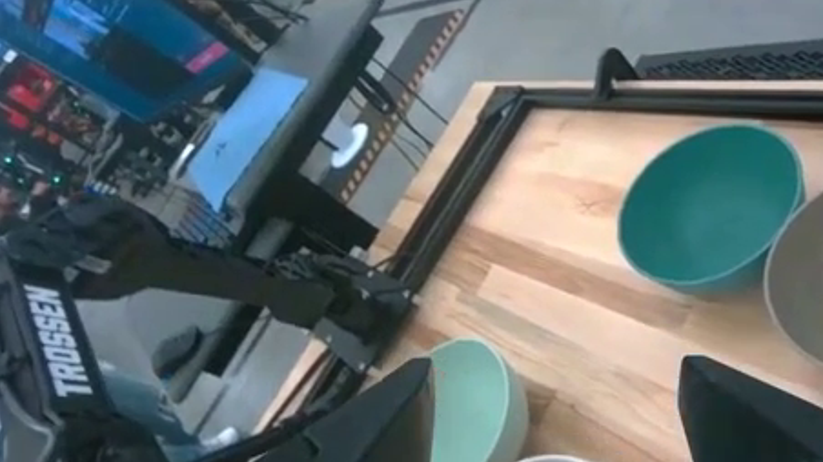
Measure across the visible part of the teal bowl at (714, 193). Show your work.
True size ≈ 14.5 cm
Edge pixels: (668, 284), (753, 125)
Apparent size = √((753 − 668)² + (284 − 125)²) = 180 px
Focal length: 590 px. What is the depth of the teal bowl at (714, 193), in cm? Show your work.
Distance = focal length × true size / apparent size = 590 × 14.5 / 180 = 47.5 cm
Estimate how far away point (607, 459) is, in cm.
49.3
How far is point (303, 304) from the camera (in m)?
0.68
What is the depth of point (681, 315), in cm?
51.3
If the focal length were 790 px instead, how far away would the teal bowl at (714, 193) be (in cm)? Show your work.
Distance = focal length × true size / apparent size = 790 × 14.5 / 180 = 63.6 cm
